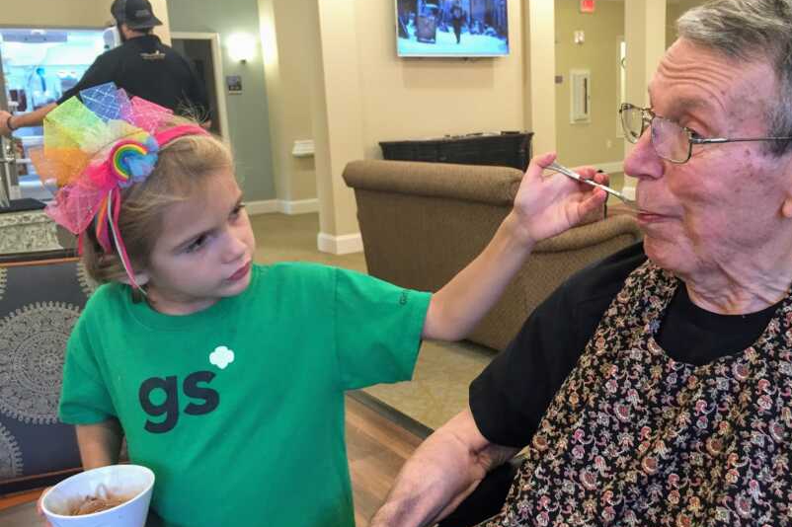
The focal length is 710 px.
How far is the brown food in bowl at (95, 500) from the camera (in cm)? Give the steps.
Endpoints: (67, 513), (131, 494)
Real size: about 7.9 cm
Size in pixels = sqrt((131 - 67)^2 + (513 - 494)^2) = 67 px
Distance = focal length * real size / size in pixels = 710 * 7.9 / 67 = 83.7 cm
